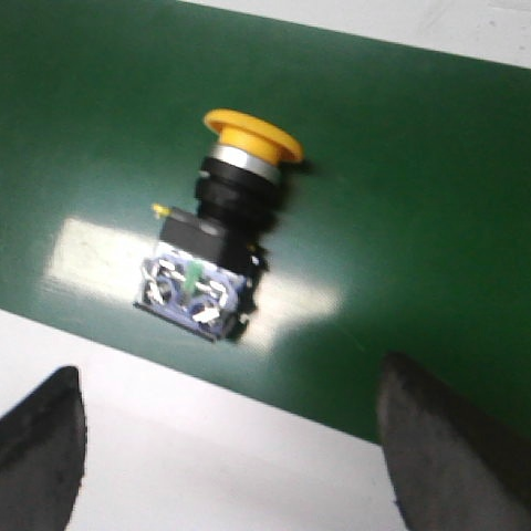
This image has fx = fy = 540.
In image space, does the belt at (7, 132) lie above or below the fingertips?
above
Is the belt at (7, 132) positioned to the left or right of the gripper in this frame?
left
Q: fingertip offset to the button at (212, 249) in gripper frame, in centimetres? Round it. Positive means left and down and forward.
(1, 0, 9)
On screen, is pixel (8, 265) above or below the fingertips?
above
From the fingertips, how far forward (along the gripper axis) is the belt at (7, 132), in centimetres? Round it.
15
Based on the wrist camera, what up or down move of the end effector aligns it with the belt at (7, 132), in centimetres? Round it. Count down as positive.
-4
